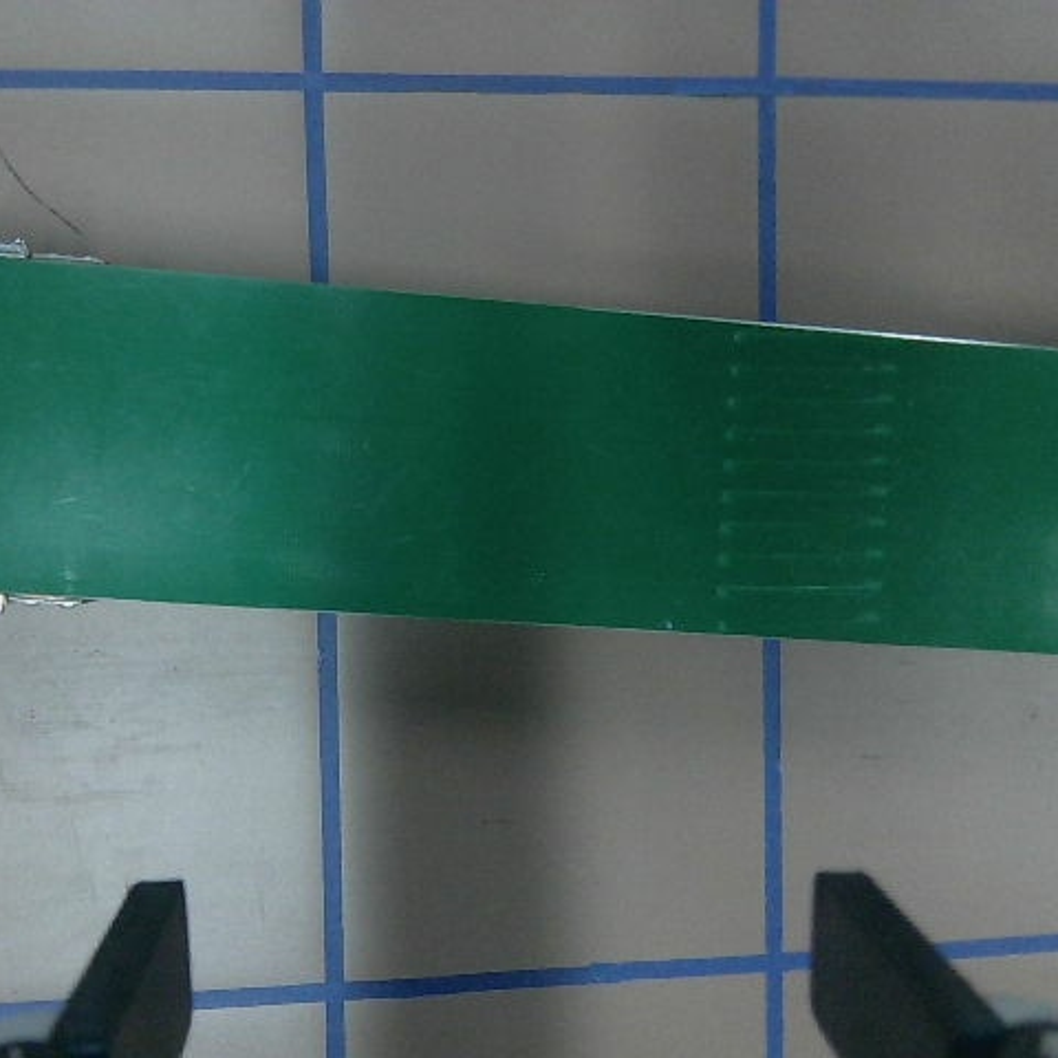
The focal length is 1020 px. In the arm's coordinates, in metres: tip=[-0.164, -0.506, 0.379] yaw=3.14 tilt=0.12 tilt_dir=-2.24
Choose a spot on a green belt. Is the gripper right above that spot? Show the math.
Green belt: at (84, 430)
Going straight down, the gripper lands at: (381, 634)
Offset right in the image ≈ -0.135 m
Offset up in the image ≈ 0.102 m
Image right, in the arm's axes = (cos(yaw), sin(yaw)) = (cos(3.14), sin(3.14)) = (-1.000, 0.002)
Image up, in the arm's axes = (-sin(yaw), cos(yaw)) = (-0.002, -1.000)
Move = offset right * image right + offset up * image up = -0.135 * (-1.000, 0.002) + 0.102 * (-0.002, -1.000) = (0.135, -0.102) m
Target = tip + move = (-0.164, -0.506) + (0.135, -0.102) = (-0.029, -0.608) m
Distance to move = sqrt(0.135^2 + (-0.102)^2) = 0.169 m
Lined up (within 0.02 m)? 0.169 >= 0.02, so no
